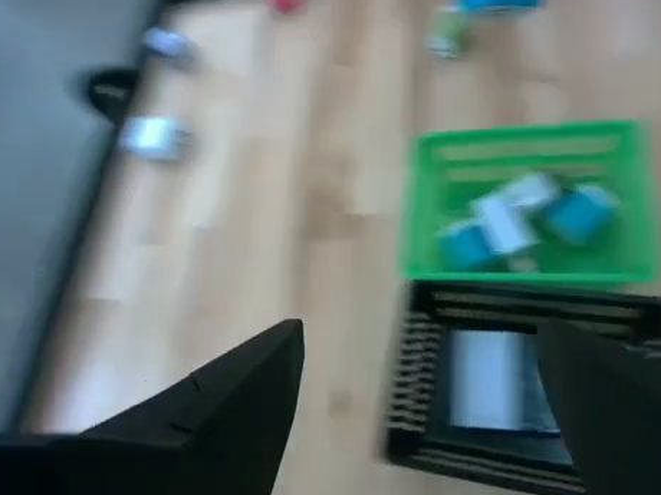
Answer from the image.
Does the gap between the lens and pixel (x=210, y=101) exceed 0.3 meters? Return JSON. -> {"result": true}
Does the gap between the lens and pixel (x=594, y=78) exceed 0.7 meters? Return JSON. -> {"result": false}
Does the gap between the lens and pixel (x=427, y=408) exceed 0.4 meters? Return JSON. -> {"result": false}
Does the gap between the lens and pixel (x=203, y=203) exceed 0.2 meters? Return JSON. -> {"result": true}
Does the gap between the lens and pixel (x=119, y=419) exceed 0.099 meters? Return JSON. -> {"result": false}
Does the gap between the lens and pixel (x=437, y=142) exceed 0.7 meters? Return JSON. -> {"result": false}
